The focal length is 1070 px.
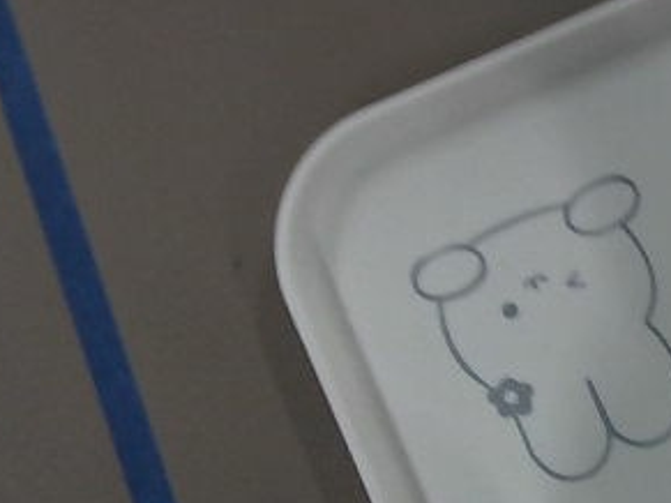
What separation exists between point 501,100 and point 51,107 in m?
0.122

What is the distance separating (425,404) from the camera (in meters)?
0.274

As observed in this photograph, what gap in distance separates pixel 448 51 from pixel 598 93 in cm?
4.2

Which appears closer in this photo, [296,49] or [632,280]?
[632,280]

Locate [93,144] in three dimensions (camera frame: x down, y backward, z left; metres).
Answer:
(-0.029, -0.296, 0.065)

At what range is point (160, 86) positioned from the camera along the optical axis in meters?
0.297

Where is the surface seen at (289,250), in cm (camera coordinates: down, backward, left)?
(0.0, -28.2, 1.2)

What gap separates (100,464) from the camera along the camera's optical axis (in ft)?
0.928

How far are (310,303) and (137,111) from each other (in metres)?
0.072

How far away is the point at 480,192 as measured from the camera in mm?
282

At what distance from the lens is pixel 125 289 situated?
0.289 m

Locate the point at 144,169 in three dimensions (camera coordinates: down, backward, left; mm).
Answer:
(-22, -294, 51)

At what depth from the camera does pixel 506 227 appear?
28.0 cm

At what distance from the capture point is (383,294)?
279 mm

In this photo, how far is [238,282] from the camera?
0.942ft

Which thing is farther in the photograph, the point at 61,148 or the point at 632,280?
the point at 61,148

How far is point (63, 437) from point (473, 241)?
11.9cm

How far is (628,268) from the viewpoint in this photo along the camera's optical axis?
0.905 ft

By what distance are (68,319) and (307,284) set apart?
65 mm

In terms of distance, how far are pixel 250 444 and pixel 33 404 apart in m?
0.058
